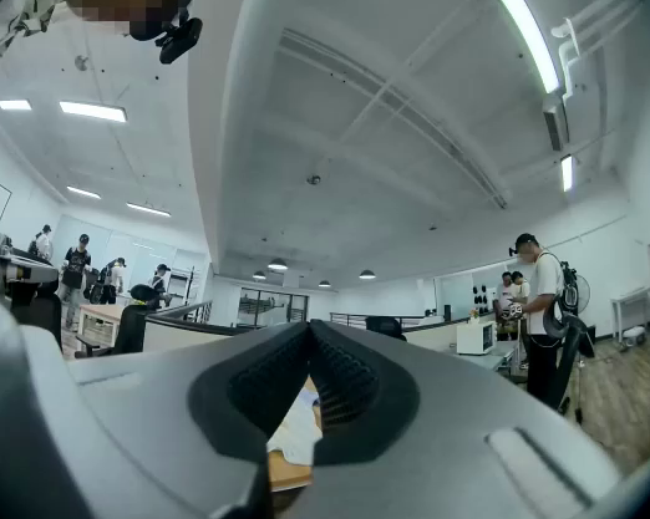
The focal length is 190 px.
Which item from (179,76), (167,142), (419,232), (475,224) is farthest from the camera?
(419,232)

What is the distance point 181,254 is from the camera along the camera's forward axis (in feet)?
14.93

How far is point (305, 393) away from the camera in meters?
0.85

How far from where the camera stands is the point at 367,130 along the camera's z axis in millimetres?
2272

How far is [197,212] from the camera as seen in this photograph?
15.485 feet

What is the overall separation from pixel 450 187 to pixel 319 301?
20.386 feet

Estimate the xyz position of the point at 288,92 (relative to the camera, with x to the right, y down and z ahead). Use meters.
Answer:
(-0.419, -2.018, 1.731)

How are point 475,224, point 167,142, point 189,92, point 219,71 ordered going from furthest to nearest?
point 475,224 > point 167,142 > point 189,92 > point 219,71

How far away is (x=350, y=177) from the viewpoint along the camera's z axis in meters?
3.30

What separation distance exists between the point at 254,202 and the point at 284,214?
84.7cm

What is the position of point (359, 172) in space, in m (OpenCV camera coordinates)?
(0.643, -1.561, 3.163)

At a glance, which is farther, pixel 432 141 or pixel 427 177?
pixel 427 177

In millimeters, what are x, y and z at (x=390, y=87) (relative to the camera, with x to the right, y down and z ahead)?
(741, -1775, 1461)

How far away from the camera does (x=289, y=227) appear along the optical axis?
5.21 meters

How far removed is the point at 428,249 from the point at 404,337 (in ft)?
15.58

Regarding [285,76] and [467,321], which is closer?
[285,76]

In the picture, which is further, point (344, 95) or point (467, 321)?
point (467, 321)

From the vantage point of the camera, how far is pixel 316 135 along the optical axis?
239.0 centimetres

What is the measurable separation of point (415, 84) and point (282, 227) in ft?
14.76

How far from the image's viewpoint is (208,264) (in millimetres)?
4923

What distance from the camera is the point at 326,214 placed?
463.8 cm

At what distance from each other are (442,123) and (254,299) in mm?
7447

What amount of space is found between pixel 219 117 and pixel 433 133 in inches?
105.67
